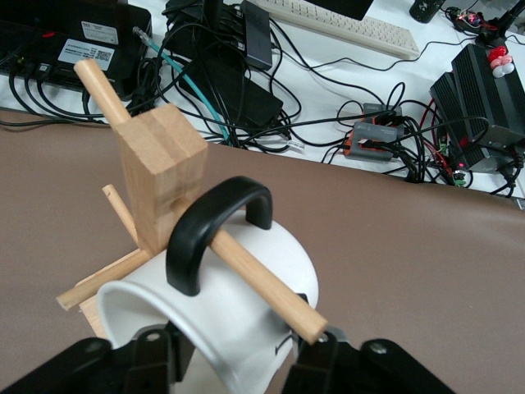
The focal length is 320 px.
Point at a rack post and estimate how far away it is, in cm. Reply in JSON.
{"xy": [160, 170], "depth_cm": 11.2}
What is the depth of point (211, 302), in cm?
12.7
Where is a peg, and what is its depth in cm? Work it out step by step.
Position in the image: (264, 285)
Endpoints: (213, 239), (321, 334)
Size in the image = √((321 − 213)² + (334 − 239)²) = 144 px
Physical size ≈ 5.1 cm
Distance from the camera = focal length × physical size / size in the image = 320 × 5.1 / 144 = 11.3 cm
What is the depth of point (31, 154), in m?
0.449
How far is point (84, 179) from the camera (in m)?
0.453
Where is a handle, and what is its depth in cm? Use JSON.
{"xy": [215, 229], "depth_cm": 11.9}
